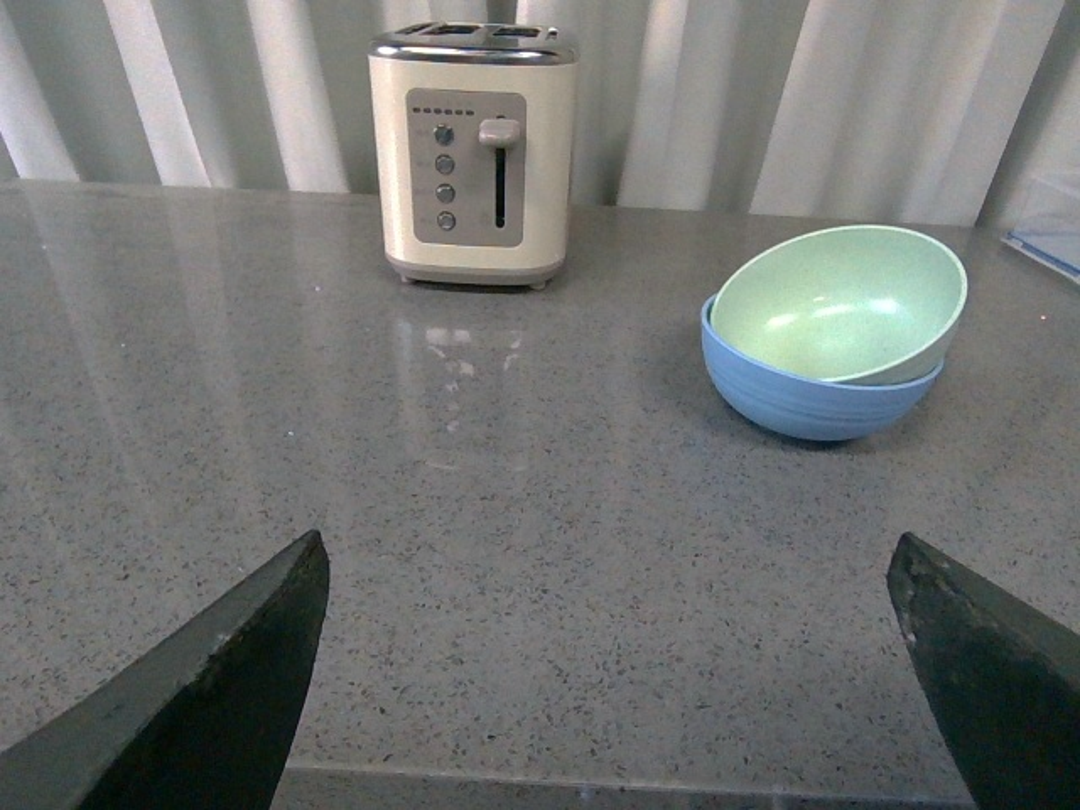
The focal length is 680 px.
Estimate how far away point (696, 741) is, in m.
0.235
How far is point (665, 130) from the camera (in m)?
0.741
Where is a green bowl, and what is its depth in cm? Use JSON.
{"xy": [856, 304], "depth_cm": 42.6}
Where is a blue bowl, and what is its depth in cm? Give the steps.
Pixel: (797, 405)
Edge pixels: (705, 352), (909, 411)
Size in the image = sqrt((909 - 705)**2 + (411 - 352)**2) = 212 px
Actual size ~ 11.5 cm
Distance = focal length * actual size / size in the image = 680 * 11.5 / 212 = 36.9 cm
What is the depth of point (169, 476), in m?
0.346
